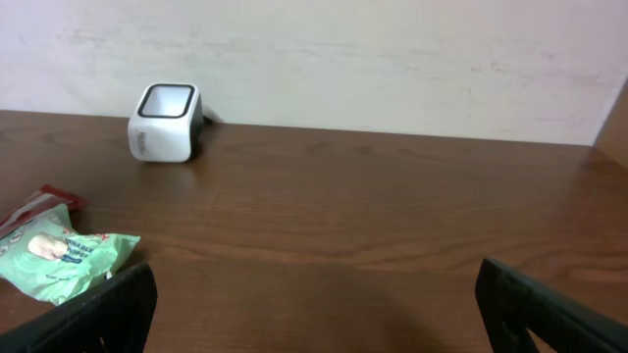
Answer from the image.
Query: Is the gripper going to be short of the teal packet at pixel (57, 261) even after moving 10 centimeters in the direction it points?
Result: Yes
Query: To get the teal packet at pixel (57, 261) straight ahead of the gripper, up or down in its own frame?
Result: Down
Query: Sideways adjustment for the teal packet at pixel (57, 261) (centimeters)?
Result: Left: 20.7 centimeters
